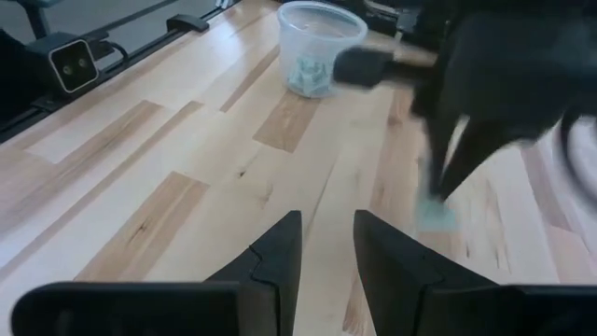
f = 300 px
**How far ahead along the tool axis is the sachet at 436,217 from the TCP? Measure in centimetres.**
15.8 centimetres

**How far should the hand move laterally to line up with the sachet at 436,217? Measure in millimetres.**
right by 119 millimetres

